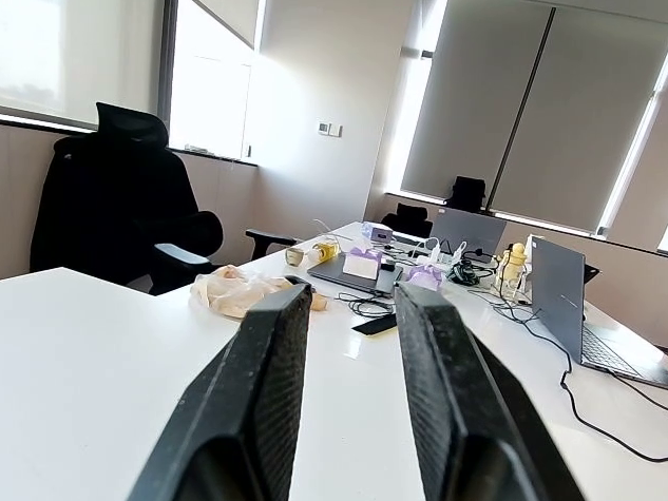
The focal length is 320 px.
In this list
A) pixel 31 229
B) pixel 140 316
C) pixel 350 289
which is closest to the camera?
pixel 140 316

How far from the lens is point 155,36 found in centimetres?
157.8

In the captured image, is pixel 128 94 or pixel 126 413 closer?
pixel 126 413

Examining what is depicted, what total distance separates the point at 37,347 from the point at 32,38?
128.9 centimetres

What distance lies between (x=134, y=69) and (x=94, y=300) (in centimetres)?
143.4

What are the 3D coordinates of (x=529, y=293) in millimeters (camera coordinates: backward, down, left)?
(-1036, 144, -646)

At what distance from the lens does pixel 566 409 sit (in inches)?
18.81

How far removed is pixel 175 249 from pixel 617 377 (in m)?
1.211

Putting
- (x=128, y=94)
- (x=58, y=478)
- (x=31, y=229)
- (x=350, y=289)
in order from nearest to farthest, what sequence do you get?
1. (x=58, y=478)
2. (x=350, y=289)
3. (x=31, y=229)
4. (x=128, y=94)

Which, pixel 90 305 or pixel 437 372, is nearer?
pixel 437 372

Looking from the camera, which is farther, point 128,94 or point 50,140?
point 128,94

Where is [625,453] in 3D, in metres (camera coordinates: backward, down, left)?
(-0.401, 0.276, -0.397)

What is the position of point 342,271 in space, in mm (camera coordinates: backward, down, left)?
(-900, 60, -25)

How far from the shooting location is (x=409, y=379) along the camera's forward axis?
0.256 feet

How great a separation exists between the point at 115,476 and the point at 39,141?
4.135ft

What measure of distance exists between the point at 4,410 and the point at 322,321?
425 millimetres

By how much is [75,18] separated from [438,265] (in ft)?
5.323

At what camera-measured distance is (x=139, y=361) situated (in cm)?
39.9

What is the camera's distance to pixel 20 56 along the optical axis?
1.106 metres

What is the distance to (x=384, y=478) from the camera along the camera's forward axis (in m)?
0.302

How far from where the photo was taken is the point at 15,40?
107.9 cm

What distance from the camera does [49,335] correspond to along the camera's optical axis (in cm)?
41.1

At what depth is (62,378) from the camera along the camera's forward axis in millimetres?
349
